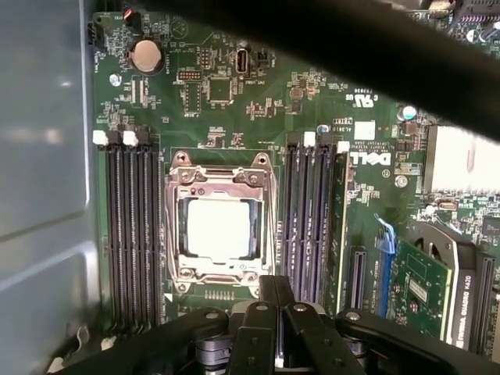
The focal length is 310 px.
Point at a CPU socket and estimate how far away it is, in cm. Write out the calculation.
Location: (221, 207)
Edge pixels: (219, 284), (221, 166)
Apparent size = √((221 - 219)² + (284 - 166)²) = 118 px
Real size ≈ 8.3 cm
Distance = focal length × real size / apparent size = 310 × 8.3 / 118 = 21.8 cm
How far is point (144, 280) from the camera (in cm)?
22.2
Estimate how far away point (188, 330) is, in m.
0.098
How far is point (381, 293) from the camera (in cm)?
20.9
